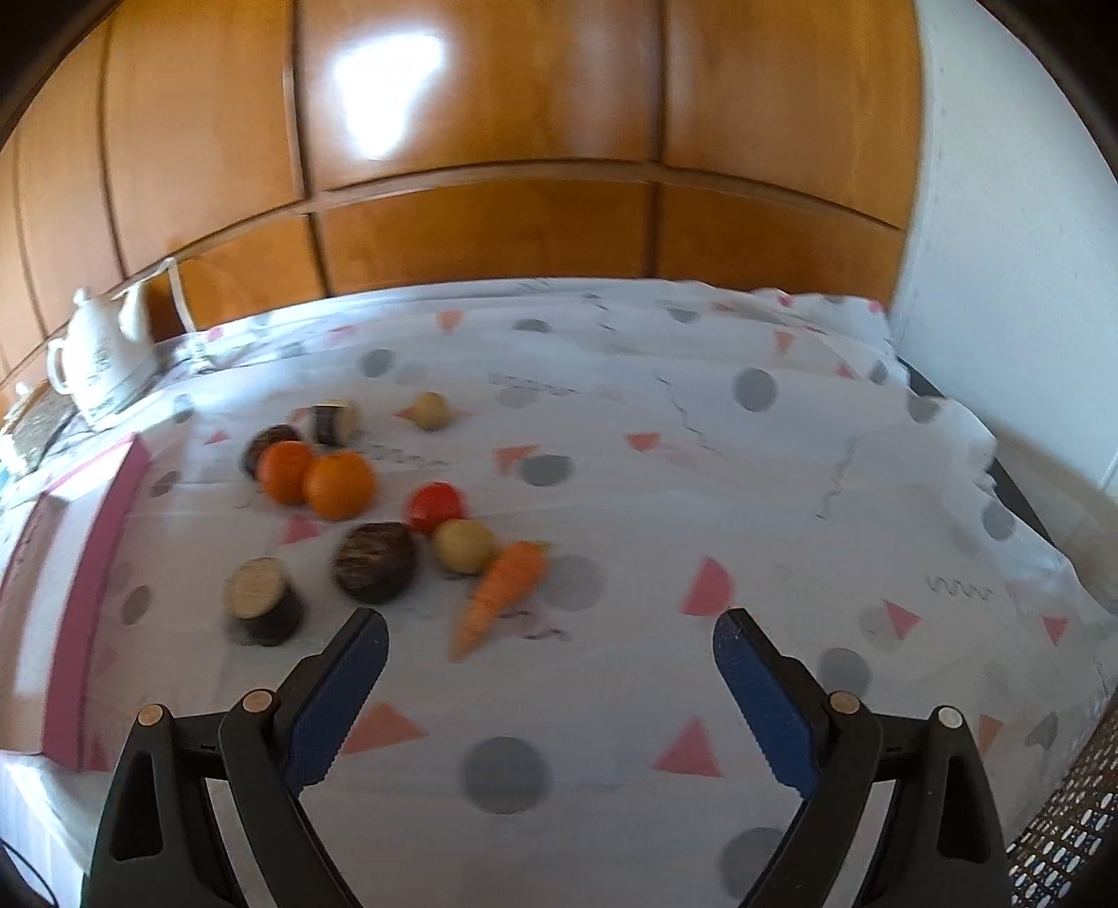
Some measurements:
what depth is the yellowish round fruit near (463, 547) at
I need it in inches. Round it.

about 7 in

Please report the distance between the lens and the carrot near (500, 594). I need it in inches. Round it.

about 7 in

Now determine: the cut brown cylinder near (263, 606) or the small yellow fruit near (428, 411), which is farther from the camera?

the small yellow fruit

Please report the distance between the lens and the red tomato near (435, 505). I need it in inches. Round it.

about 8 in

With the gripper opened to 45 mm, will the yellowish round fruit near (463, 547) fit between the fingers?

yep

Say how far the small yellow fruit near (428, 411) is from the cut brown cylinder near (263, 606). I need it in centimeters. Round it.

about 17 cm

